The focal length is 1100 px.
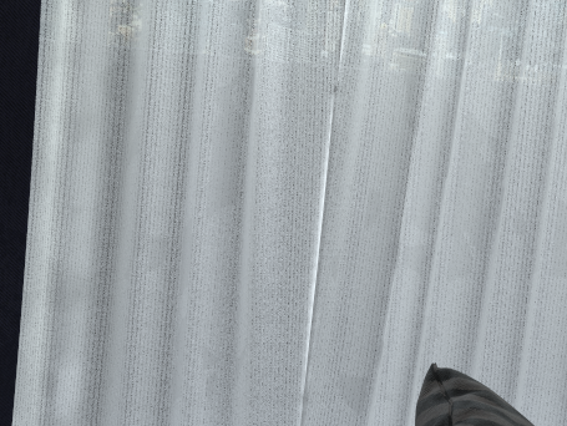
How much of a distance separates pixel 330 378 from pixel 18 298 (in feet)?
2.29

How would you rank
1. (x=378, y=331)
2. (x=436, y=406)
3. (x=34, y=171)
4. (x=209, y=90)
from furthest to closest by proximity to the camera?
(x=378, y=331), (x=209, y=90), (x=34, y=171), (x=436, y=406)

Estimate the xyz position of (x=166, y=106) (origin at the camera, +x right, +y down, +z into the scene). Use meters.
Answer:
(-0.22, -0.20, 2.09)

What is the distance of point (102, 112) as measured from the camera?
79.2 inches

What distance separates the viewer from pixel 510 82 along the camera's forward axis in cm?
231

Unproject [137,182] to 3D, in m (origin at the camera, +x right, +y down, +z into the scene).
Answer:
(-0.28, -0.06, 2.11)

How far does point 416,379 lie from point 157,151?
2.58 feet

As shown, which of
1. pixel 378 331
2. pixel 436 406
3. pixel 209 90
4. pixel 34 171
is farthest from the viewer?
pixel 378 331

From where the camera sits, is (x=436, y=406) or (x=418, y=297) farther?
(x=418, y=297)

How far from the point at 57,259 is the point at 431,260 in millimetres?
779

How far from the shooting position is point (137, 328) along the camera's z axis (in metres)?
2.17

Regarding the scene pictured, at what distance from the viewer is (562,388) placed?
8.27ft

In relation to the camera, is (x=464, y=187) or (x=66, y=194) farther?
(x=464, y=187)

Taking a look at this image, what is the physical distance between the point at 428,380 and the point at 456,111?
0.79 metres

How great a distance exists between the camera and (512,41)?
2.30 m

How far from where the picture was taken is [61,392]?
7.01 ft

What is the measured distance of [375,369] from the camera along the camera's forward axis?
231 centimetres

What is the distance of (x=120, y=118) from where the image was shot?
200 cm

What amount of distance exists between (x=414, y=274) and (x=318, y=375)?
30 cm

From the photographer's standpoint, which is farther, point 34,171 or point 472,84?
point 472,84

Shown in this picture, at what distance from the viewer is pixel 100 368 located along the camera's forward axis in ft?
6.88

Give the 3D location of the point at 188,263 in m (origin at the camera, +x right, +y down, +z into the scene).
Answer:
(-0.19, 0.10, 2.17)

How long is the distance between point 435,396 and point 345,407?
2.38ft
